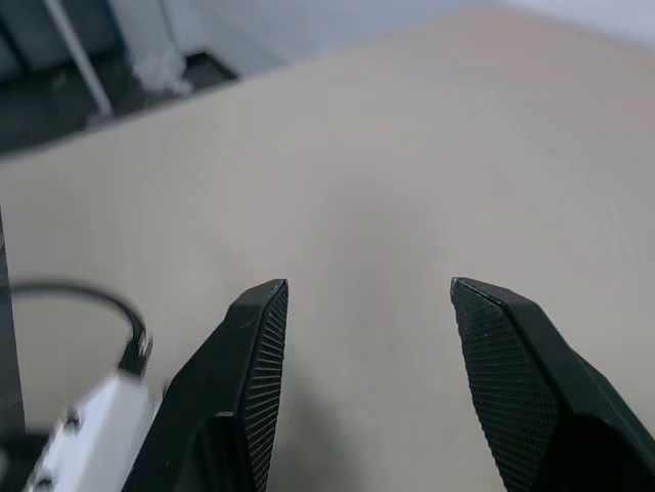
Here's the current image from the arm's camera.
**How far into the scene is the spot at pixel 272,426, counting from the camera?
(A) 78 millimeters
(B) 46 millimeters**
(A)

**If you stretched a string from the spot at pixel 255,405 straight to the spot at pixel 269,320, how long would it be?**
17 millimeters

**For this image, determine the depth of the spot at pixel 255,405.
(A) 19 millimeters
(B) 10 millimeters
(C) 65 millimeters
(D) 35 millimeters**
(C)

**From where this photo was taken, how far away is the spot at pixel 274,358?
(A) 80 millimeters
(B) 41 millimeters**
(A)

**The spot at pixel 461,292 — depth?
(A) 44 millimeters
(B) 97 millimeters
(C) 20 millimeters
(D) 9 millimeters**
(B)

